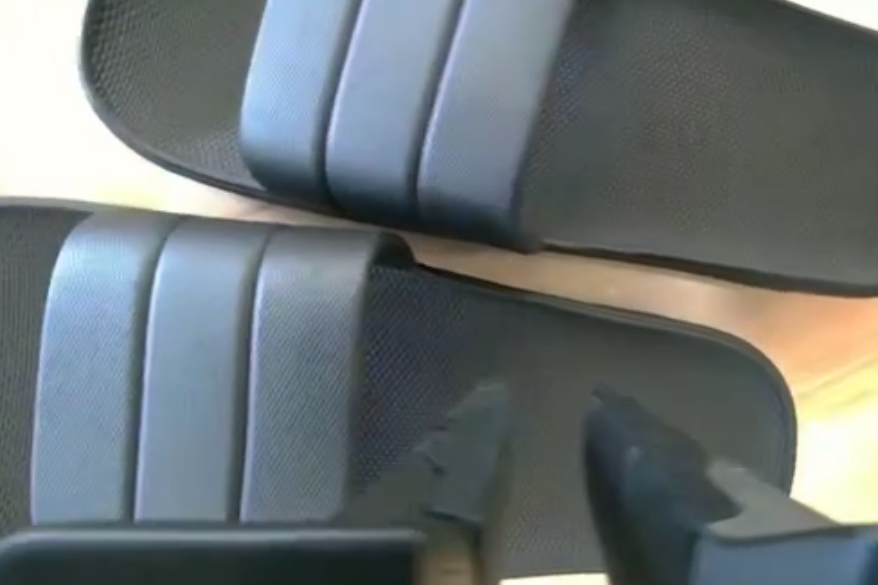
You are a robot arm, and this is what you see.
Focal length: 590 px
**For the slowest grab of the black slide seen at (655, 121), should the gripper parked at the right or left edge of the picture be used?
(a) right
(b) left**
(b) left

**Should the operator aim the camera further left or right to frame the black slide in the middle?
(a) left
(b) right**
(b) right

